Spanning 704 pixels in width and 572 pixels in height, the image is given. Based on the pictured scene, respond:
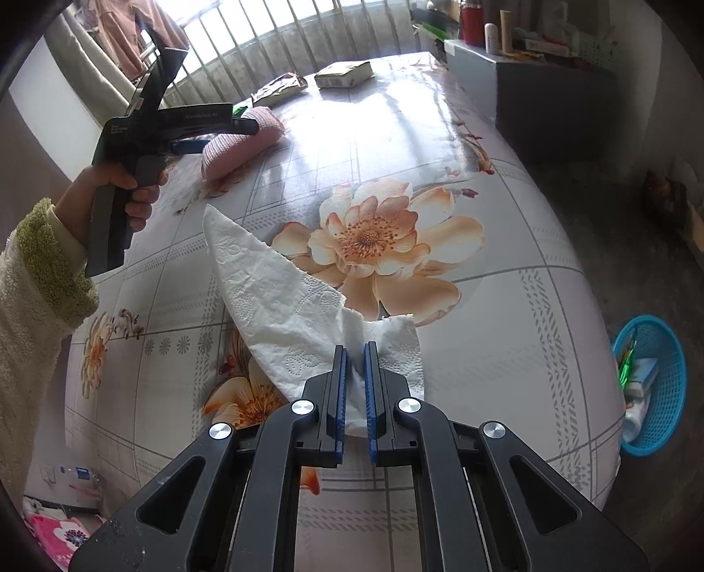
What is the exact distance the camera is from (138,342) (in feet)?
0.587

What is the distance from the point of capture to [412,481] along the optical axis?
94 mm

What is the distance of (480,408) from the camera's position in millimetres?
101

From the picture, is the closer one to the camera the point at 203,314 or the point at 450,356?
the point at 450,356

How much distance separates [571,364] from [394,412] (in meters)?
0.091

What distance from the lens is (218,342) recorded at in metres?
0.155

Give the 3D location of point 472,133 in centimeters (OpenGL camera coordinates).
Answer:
(9.5, 13.1, -18.6)

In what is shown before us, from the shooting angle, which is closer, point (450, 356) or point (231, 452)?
point (231, 452)

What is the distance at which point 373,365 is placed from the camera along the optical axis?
0.321 ft

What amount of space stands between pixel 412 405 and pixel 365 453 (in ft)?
0.162

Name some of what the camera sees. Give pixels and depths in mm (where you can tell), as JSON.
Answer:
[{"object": "flowered tablecloth", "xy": [484, 352], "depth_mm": 111}, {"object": "crumpled white paper towel", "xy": [282, 299], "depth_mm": 137}, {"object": "fleece sleeve", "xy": [40, 286]}, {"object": "blue basket", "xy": [656, 387]}]

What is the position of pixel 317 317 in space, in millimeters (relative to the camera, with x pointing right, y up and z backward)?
(-21, -13, -133)

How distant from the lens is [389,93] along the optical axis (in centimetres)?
25.8

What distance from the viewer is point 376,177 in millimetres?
184

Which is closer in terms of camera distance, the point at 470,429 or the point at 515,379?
the point at 470,429

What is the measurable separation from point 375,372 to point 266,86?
1.596ft

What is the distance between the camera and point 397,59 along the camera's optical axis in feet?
1.100

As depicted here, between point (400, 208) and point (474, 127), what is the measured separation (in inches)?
4.80
